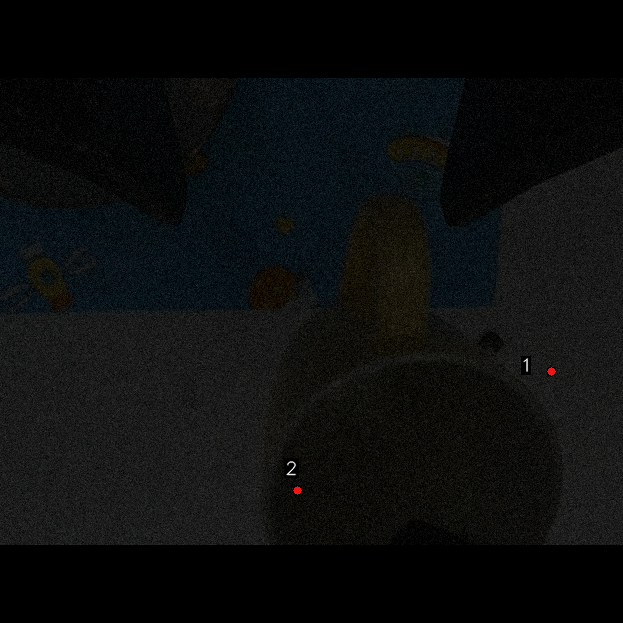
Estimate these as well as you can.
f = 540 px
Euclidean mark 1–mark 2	10.2 inches
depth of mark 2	6.8 inches
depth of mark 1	14.6 inches
